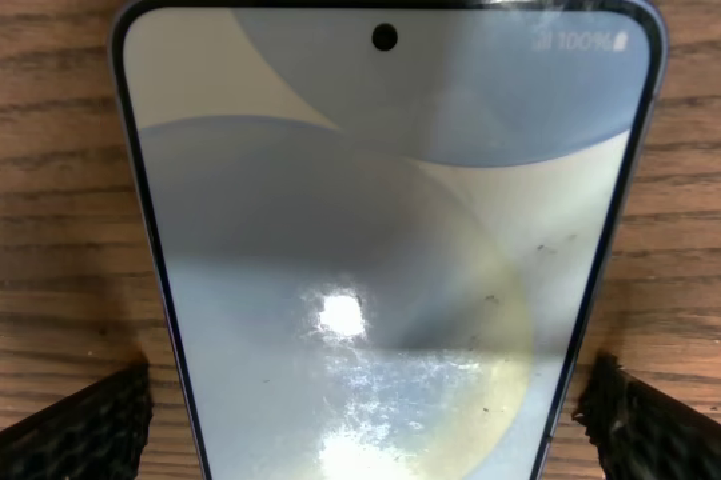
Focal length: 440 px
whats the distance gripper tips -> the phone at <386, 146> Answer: 2.2 inches
